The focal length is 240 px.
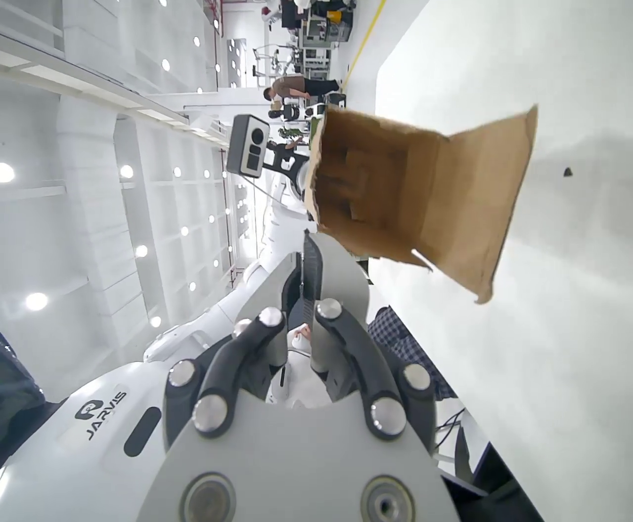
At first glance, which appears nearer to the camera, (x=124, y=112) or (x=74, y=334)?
(x=74, y=334)

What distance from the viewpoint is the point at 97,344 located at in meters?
3.591

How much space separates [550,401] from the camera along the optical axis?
0.621ft

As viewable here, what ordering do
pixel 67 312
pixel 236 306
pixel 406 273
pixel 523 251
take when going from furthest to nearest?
pixel 67 312 → pixel 236 306 → pixel 406 273 → pixel 523 251

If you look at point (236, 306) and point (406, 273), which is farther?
point (236, 306)

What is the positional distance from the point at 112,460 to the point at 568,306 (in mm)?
504

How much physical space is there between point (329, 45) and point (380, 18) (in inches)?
58.78

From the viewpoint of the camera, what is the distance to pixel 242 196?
668.5 cm

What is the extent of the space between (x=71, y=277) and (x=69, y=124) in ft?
7.381

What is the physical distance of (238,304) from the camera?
56.2 centimetres

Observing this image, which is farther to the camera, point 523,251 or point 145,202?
point 145,202

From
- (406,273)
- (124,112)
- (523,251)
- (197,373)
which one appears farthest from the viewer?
(124,112)

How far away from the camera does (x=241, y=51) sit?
5215 mm

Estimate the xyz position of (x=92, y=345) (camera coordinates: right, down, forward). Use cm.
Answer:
(-360.2, 157.3, 351.5)

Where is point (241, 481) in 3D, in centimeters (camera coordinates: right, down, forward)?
(-1.5, 4.7, 4.4)

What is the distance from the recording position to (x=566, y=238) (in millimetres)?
178

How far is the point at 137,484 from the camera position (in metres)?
0.242

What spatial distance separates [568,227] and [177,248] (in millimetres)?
5837

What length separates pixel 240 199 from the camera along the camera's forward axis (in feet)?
21.959

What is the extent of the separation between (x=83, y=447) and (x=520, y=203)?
0.560 metres

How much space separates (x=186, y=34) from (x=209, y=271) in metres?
5.396

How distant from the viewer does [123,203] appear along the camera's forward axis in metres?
3.930

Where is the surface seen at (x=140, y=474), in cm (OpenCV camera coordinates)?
(-21.3, 27.6, 25.2)
